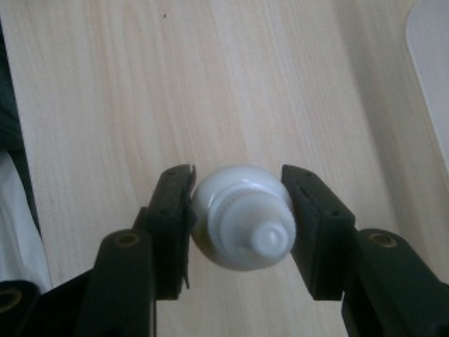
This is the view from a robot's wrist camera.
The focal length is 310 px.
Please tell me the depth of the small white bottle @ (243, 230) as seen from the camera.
Roughly 7.4 cm from the viewpoint.
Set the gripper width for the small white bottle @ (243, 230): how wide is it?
Somewhere near 2.5 cm.
